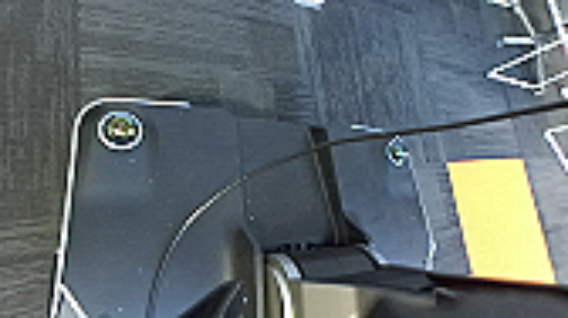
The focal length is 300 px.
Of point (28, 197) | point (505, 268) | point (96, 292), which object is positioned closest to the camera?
point (96, 292)

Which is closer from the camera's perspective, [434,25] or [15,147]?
[15,147]

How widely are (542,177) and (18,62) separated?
7.376ft

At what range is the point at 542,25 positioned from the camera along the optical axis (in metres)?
1.86

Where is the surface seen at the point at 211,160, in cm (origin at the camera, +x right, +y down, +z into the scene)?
(-10.6, -1.1, 47.0)

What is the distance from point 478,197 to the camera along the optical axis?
132.5 centimetres

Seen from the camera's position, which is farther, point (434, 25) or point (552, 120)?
point (552, 120)

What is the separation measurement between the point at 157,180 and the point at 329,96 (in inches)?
28.50

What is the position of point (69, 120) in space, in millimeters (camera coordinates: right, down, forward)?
(-436, -98, 623)

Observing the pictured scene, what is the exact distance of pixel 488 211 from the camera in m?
1.34

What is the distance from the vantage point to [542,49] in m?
1.75

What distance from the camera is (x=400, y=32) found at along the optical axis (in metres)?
1.29

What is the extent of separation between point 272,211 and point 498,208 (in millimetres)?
1344

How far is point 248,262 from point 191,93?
1.671ft

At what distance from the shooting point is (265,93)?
0.88 m

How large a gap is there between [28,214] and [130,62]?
0.38 m

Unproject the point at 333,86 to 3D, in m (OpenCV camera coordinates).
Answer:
(0.179, -0.275, 1.024)

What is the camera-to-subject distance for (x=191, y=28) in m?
0.81

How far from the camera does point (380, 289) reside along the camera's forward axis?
279mm

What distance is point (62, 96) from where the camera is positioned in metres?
0.62

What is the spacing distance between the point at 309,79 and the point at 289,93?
0.337 feet

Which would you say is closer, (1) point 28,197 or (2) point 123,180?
(2) point 123,180

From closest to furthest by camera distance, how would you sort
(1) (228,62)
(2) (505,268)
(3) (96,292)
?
(3) (96,292), (1) (228,62), (2) (505,268)
